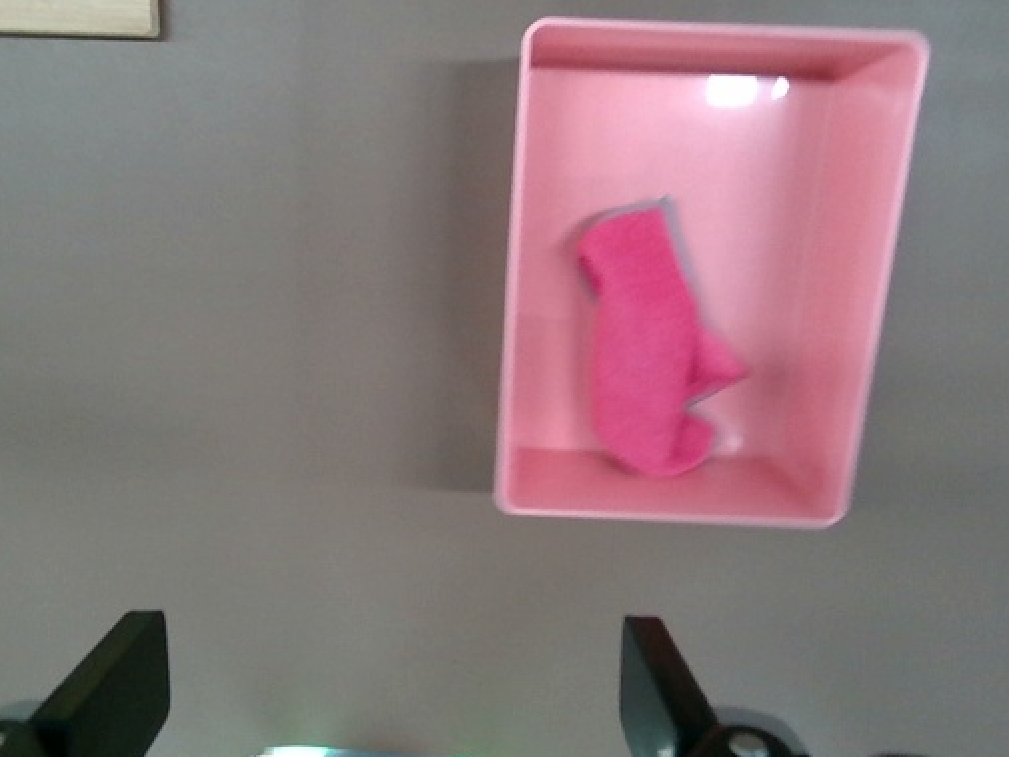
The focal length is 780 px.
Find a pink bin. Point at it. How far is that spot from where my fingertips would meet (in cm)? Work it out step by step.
Where the fingertips would meet: at (403, 634), depth ≈ 16.4 cm
Pink bin: at (776, 130), depth ≈ 56.4 cm
Forward = object depth - fingertip depth = 56.4 - 16.4 = 40.0 cm
Right of the fingertips ≈ 24.6 cm
Down from the fingertips ≈ -22.2 cm
Distance = sqrt(forward^2 + right^2 + down^2) = sqrt(40.0^2 + 24.6^2 + (-22.2)^2) = 51.9 cm
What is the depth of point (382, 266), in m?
0.59
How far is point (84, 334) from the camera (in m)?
0.61
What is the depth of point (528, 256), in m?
0.59
